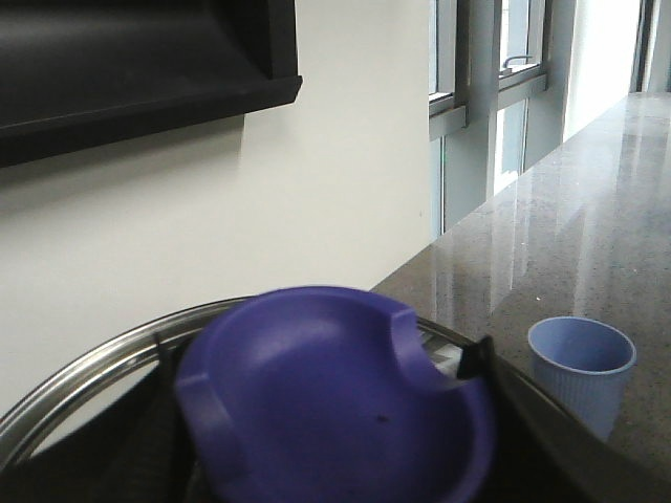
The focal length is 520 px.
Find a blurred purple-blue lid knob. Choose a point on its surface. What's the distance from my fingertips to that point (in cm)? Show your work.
Where the fingertips would meet: at (334, 377), depth ≈ 11.6 cm
Blurred purple-blue lid knob: at (336, 402), depth ≈ 9.6 cm
Forward = object depth - fingertip depth = 9.6 - 11.6 = -2.0 cm
Right of the fingertips ≈ 0.0 cm
Down from the fingertips ≈ -0.1 cm
Distance = √(forward² + right² + down²) = √((-2.0)² + 0.0² + (-0.1)²) = 2.0 cm
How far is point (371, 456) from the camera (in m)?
0.090
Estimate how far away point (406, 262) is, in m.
0.824
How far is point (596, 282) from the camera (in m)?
0.729
